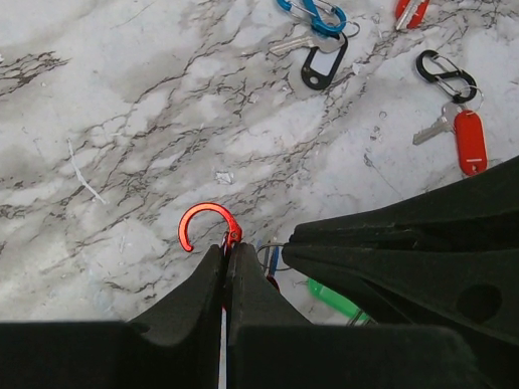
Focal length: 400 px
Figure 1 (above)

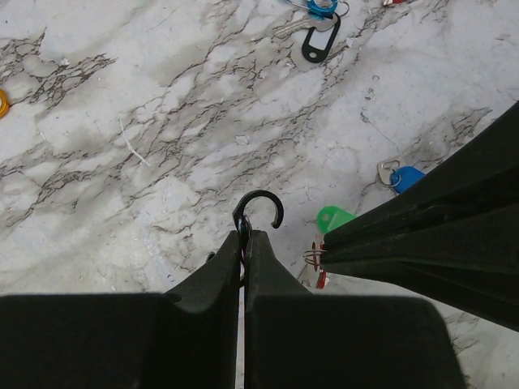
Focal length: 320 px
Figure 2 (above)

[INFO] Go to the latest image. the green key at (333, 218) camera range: 24 cm
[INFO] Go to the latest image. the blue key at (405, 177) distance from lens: 24 cm
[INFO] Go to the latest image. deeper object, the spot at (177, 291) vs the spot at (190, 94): The spot at (190, 94)
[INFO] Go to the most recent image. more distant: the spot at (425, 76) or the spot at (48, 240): The spot at (425, 76)
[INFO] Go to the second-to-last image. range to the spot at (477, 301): 8 cm
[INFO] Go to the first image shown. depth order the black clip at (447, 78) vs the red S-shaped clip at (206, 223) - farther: The black clip
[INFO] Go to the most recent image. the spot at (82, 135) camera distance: 23 cm
